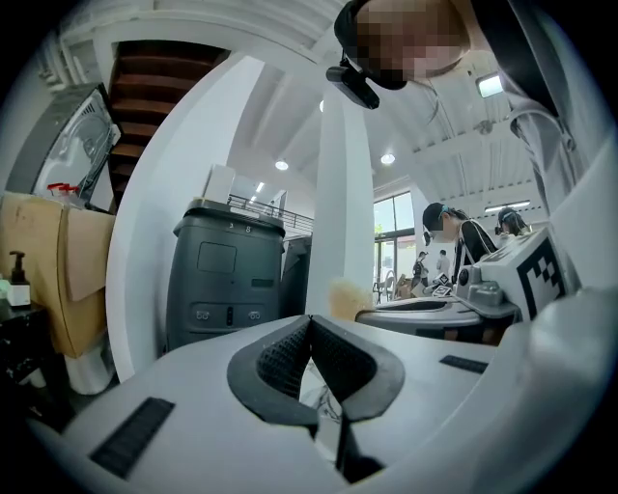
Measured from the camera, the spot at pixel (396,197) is 433.8 cm away.
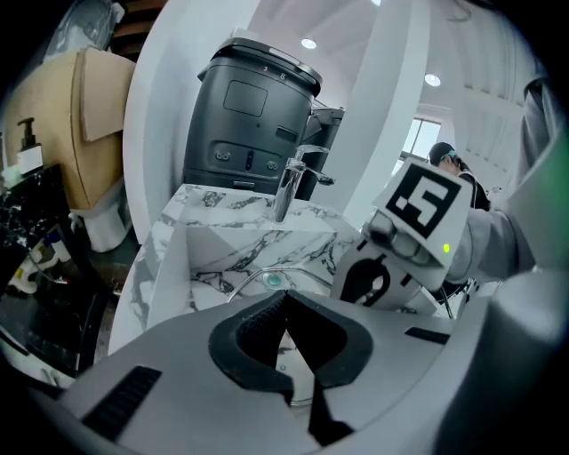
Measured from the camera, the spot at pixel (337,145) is 57.3 cm away.
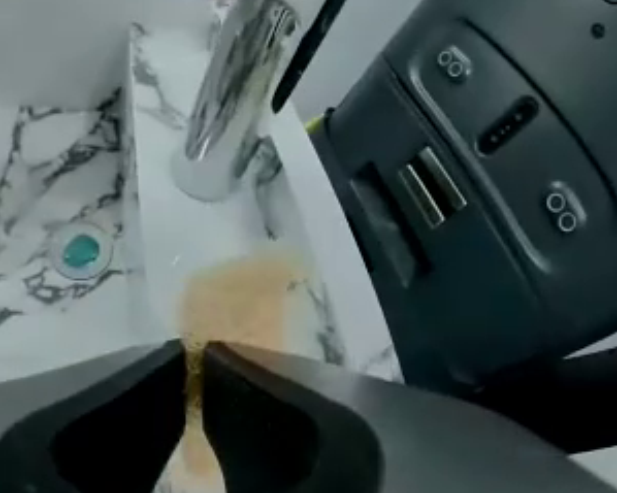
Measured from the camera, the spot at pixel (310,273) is 17.9 cm away.
